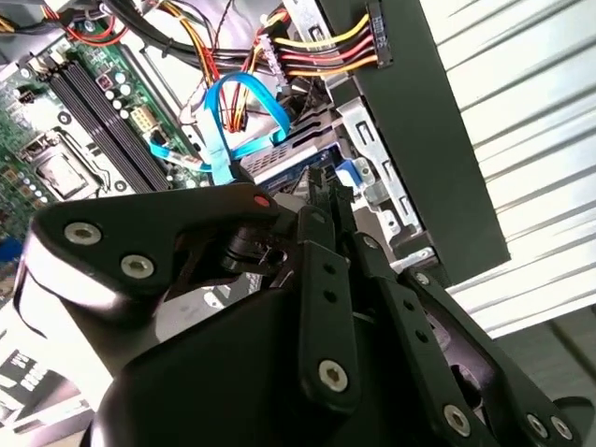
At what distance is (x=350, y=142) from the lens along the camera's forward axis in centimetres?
20.6

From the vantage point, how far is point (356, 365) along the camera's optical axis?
0.069 meters

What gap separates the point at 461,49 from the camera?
31.6cm

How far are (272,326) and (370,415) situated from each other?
0.083 ft

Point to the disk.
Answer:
[294,160]

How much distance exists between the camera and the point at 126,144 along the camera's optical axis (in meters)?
0.336

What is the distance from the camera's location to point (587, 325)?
119.5cm

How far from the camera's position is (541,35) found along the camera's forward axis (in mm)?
309

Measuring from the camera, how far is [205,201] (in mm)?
99

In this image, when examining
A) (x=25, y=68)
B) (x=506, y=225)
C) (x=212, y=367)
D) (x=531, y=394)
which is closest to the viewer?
(x=212, y=367)

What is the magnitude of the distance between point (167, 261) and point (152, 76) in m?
0.300

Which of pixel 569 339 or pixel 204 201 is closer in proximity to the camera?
pixel 204 201

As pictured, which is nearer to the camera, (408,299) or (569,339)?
(408,299)

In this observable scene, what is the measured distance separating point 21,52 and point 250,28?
7.84 inches

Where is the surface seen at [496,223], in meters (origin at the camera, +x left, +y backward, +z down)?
(-0.106, -0.198, 0.000)

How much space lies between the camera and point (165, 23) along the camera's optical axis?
0.301 m

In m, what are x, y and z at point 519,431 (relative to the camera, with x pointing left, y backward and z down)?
(-0.047, -0.077, 0.044)

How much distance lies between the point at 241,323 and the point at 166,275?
18 millimetres
